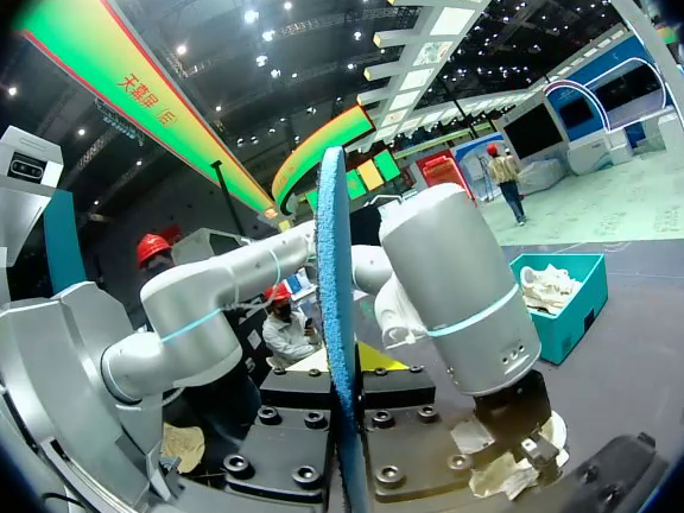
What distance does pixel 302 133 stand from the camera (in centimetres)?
758.9

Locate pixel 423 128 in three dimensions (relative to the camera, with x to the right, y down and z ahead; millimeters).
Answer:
(3044, -4807, 8260)

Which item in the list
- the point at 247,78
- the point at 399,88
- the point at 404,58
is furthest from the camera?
the point at 399,88

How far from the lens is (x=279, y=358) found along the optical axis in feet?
6.806

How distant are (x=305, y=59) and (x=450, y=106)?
5.818 metres

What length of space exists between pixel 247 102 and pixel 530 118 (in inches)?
312.29

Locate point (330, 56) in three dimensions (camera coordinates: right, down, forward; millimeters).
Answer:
(-323, -5128, 4959)

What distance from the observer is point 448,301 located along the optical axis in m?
0.179

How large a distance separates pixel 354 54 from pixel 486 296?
735.6cm

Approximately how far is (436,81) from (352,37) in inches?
159.81

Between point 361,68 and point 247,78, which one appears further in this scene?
point 361,68

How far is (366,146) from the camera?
27.379 ft

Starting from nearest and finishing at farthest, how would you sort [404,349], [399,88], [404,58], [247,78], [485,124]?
[404,349] → [247,78] → [404,58] → [399,88] → [485,124]

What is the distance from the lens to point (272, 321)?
6.785ft

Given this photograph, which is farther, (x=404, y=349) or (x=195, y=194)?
(x=195, y=194)

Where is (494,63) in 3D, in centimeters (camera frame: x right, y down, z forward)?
(566.1, -720.8, 598.1)

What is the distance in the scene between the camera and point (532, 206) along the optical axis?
4.282 metres

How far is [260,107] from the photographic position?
18.936ft

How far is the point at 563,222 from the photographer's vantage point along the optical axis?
2.693 metres

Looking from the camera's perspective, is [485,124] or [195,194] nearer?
[195,194]

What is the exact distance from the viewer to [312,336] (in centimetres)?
211.8

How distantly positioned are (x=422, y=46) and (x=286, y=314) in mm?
7720

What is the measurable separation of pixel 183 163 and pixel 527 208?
9096mm
